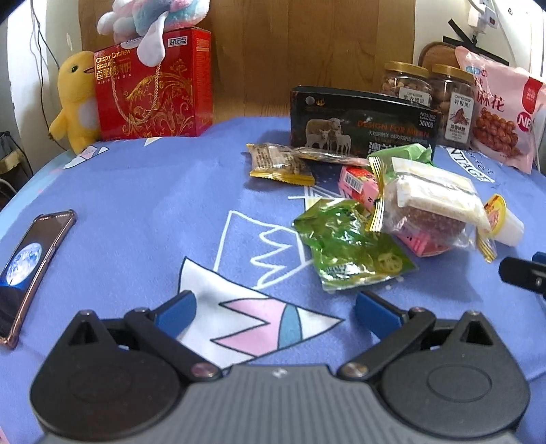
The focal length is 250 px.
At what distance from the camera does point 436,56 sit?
369 mm

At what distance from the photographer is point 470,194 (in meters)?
0.160

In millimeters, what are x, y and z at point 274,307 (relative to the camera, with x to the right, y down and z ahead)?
(-3, 44, 150)

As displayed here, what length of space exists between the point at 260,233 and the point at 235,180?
0.292 ft

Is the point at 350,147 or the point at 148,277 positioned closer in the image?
the point at 148,277

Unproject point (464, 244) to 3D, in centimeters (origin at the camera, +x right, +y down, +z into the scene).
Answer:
(14.1, 0.7, 15.5)

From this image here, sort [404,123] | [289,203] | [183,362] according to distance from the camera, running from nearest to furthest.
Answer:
[183,362], [289,203], [404,123]

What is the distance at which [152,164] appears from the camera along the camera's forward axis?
303 mm

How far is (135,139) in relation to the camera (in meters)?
0.398

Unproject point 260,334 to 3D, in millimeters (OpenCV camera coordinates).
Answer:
(-11, 57, 136)

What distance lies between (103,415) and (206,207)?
0.202 m

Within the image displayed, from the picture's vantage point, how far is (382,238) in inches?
7.00

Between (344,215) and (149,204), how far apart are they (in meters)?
0.186

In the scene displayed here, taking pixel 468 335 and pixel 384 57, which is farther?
pixel 384 57

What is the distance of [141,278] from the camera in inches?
6.37

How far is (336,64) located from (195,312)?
519mm

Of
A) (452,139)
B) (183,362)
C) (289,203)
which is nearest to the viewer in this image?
(183,362)

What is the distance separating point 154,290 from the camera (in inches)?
6.11

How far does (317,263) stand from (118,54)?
18.66 inches

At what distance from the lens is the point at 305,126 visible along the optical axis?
306 millimetres

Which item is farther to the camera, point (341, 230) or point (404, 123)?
point (404, 123)

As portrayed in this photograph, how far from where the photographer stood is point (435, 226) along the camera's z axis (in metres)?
0.158

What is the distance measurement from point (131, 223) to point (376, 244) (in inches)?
8.31
